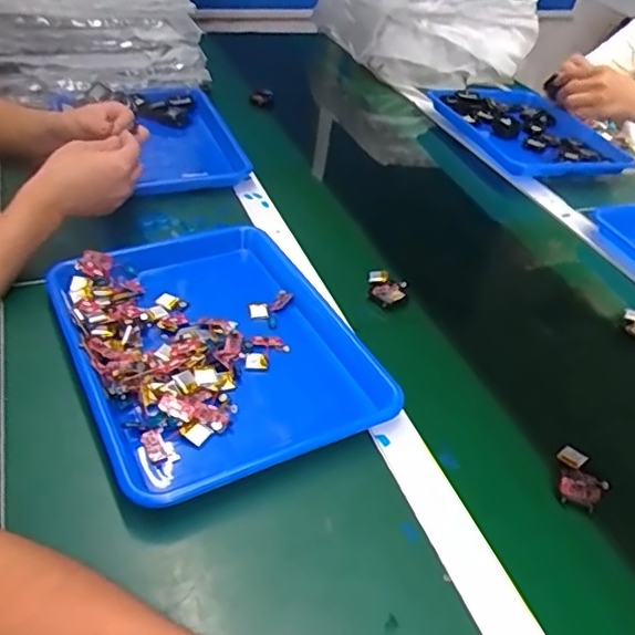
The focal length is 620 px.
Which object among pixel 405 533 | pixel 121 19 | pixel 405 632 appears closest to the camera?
pixel 405 632

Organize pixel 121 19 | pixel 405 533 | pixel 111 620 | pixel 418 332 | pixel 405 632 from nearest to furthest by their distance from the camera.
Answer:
1. pixel 111 620
2. pixel 405 632
3. pixel 405 533
4. pixel 418 332
5. pixel 121 19

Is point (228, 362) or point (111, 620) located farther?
point (228, 362)

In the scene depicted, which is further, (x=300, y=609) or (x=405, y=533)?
(x=405, y=533)

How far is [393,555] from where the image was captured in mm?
457

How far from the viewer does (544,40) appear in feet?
7.118

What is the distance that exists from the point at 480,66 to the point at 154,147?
665 mm

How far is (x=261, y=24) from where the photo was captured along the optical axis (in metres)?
2.090

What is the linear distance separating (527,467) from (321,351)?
8.38 inches

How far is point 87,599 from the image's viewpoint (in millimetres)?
360

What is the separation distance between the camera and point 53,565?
375mm

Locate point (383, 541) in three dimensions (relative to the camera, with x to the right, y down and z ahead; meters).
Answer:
(0.049, 0.167, 0.464)

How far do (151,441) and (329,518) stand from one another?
15.9 centimetres

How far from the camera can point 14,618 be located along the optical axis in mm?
344

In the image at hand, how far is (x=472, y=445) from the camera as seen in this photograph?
54.4 cm

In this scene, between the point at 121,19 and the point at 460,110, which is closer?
the point at 121,19

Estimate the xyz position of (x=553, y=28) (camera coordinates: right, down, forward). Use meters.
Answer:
(0.814, -0.997, 2.150)

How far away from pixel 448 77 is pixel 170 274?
788 mm

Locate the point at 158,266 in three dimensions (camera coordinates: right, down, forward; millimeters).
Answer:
(-178, -58, 699)

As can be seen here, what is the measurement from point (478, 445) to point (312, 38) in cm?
127.0

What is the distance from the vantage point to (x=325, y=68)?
1.449 m

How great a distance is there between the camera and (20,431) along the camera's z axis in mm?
740

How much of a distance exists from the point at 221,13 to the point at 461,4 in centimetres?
106.6
